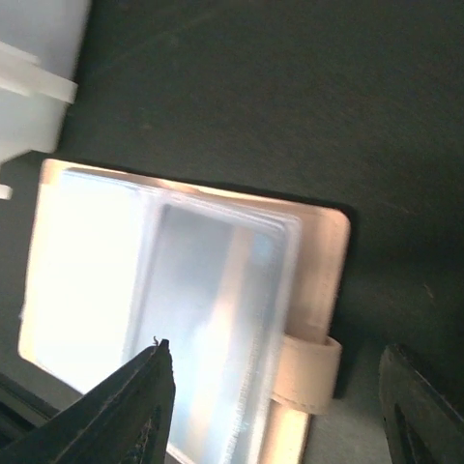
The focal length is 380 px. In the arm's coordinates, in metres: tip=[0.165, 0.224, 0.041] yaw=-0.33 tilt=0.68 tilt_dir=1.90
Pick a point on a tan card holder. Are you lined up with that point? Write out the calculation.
Tan card holder: pixel (309, 355)
Where the gripper would land if it went straight down: (310, 345)
Error right in the picture ≈ 0.000 m
Error up in the picture ≈ -0.002 m
Picture right, in the arm's axes = (cos(yaw), sin(yaw)) = (cos(-0.33), sin(-0.33)) = (0.946, -0.324)
Picture up, in the arm's axes = (-sin(yaw), cos(yaw)) = (0.324, 0.946)
Move = error right * picture right + error up * picture up = 0.000 * (0.946, -0.324) + (-0.002) * (0.324, 0.946) = (-0.001, -0.002) m
Target = tip + move = (0.165, 0.224) + (-0.001, -0.002) = (0.164, 0.222) m
Length of the move = sqrt((-0.001)^2 + (-0.002)^2) = 0.002 m
Lined up (within 0.02 m)? 0.002 < 0.02, so yes
